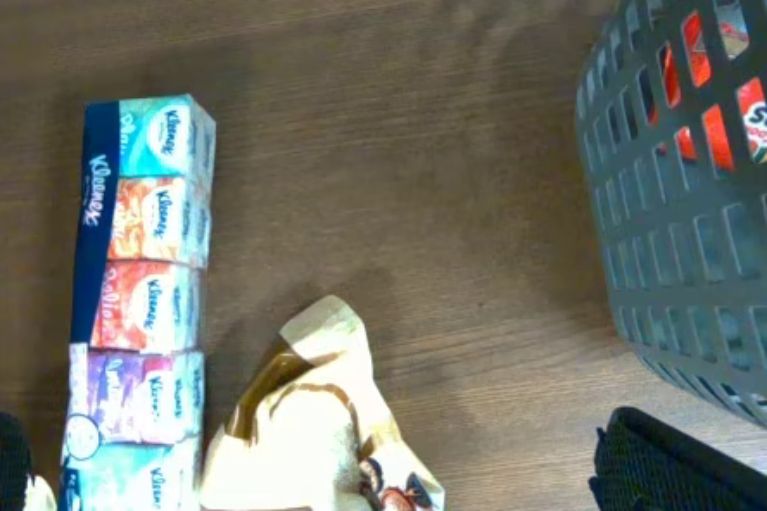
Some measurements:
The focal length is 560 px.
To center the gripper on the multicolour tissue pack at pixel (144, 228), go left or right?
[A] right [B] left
[B] left
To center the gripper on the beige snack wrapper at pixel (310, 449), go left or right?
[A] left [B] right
[A] left
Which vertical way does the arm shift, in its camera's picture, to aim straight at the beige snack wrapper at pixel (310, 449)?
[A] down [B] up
[A] down
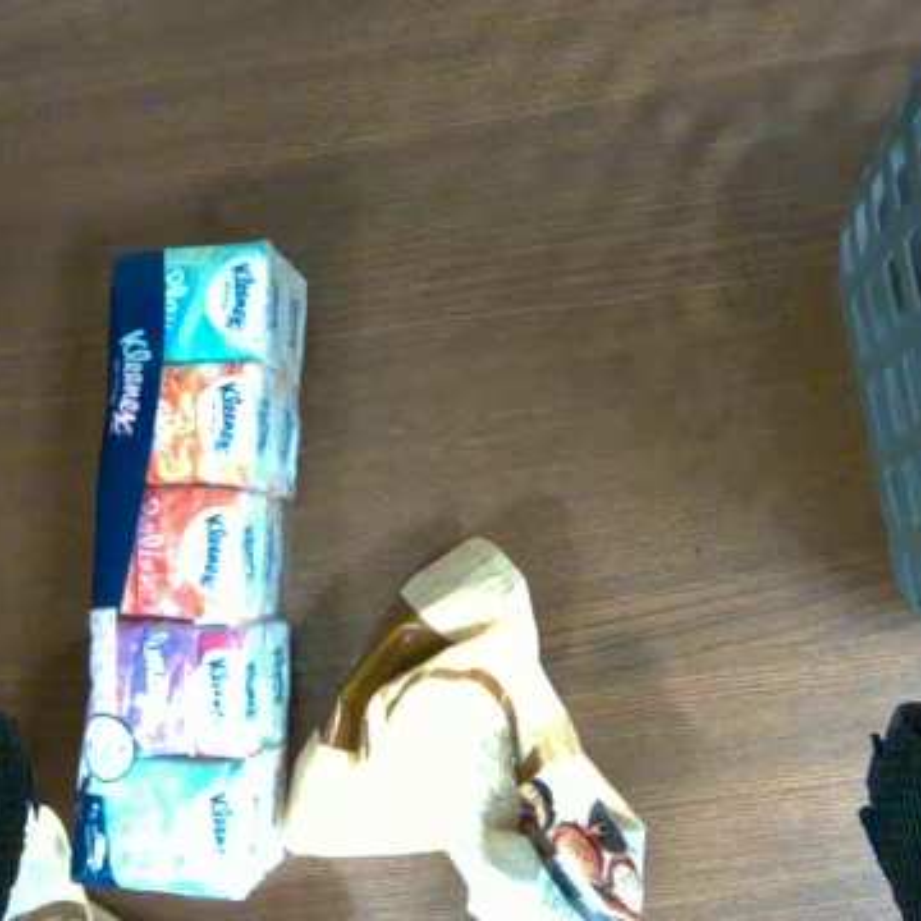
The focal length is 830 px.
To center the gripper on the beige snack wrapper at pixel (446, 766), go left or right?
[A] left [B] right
[A] left
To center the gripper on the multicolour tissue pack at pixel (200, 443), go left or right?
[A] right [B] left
[B] left
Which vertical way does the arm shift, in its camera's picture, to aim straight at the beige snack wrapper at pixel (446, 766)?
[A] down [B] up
[A] down
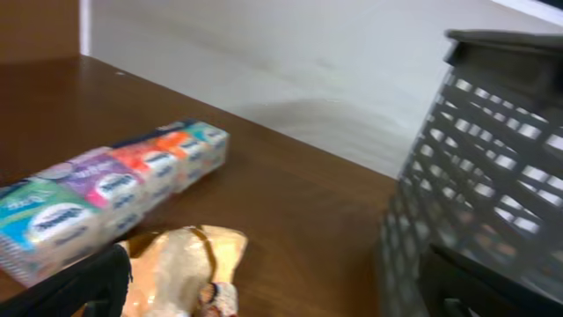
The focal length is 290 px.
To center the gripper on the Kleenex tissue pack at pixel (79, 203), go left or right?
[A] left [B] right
[A] left
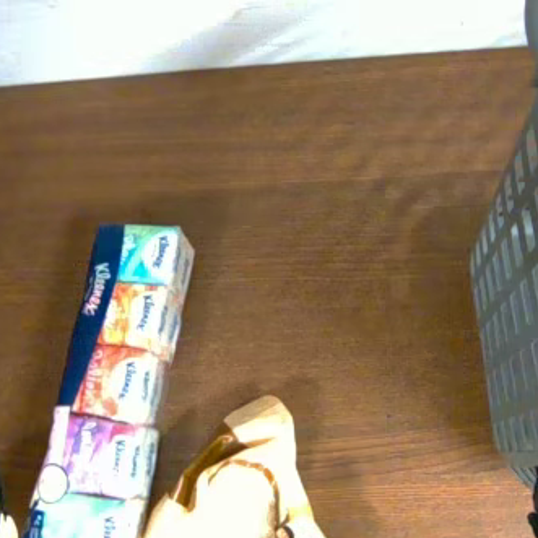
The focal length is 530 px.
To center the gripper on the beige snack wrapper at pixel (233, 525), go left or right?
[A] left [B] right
[A] left
